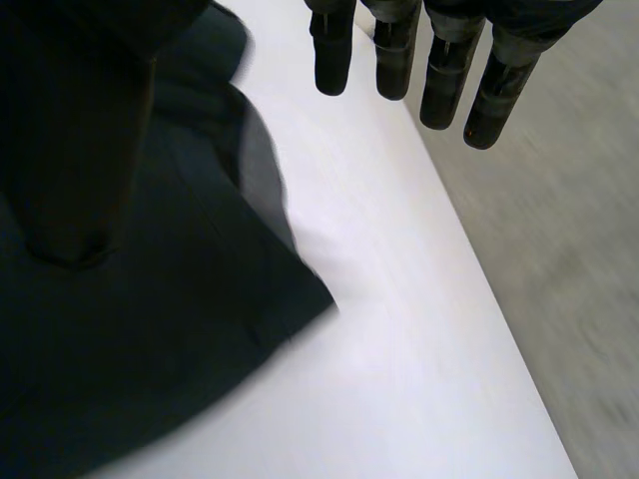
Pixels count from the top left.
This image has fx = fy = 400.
Is point (403, 403) set back farther from the camera than point (125, 389)?
Answer: Yes.
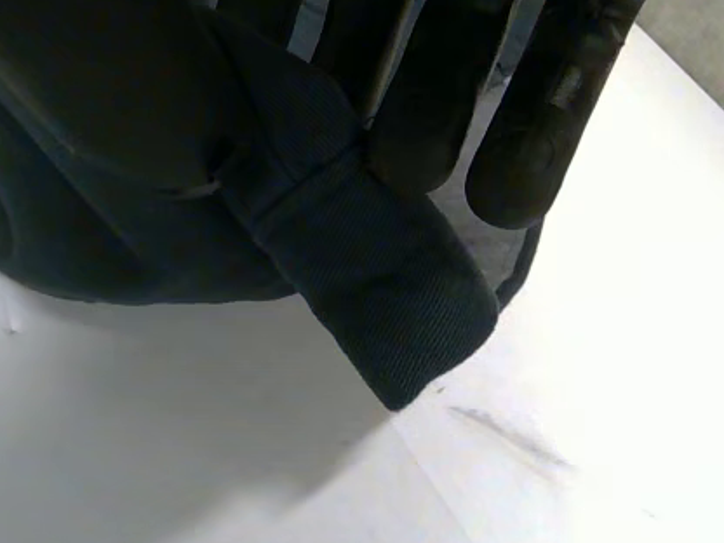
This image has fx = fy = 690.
Is point (578, 335) set back farther from the camera than point (556, 418)?
Answer: Yes.
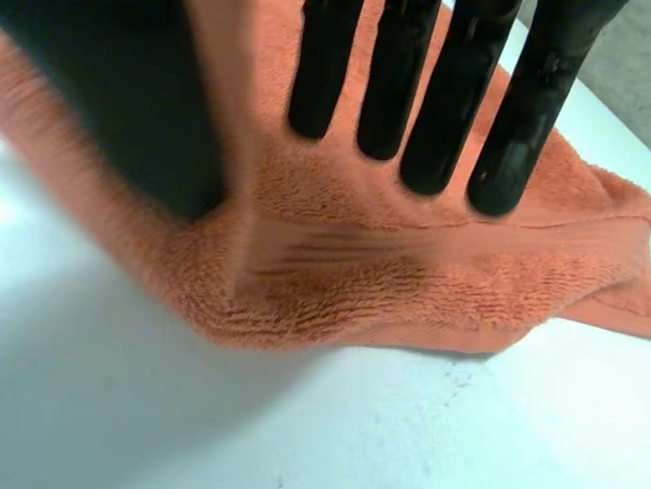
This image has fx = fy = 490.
Is point (574, 435) set back farther from the camera than point (599, 112)?
Answer: No.
